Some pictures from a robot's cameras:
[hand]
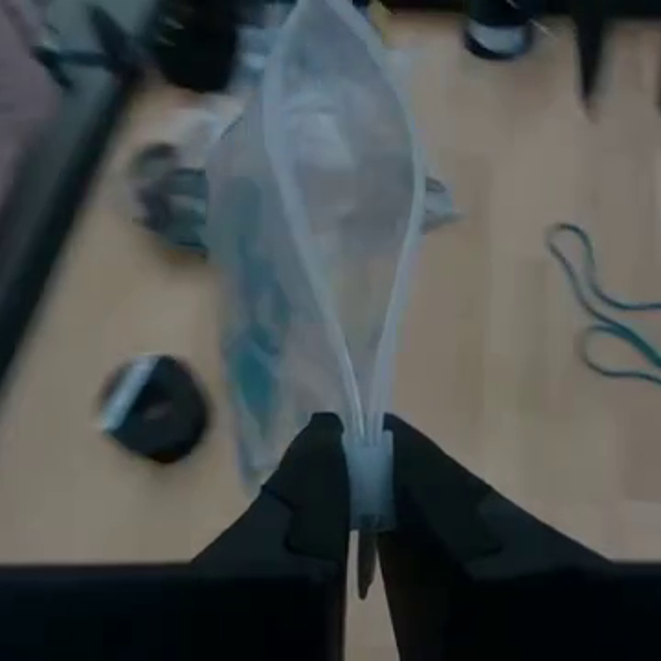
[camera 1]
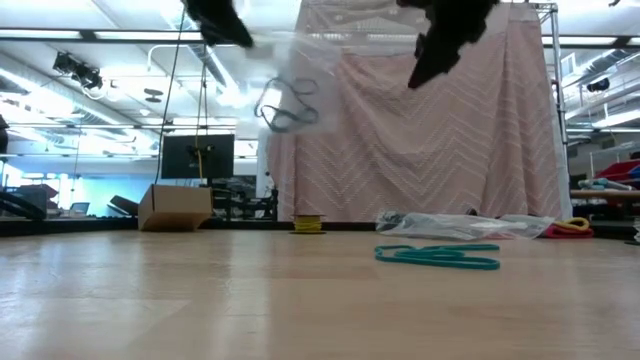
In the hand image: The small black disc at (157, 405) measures 7 centimetres across.
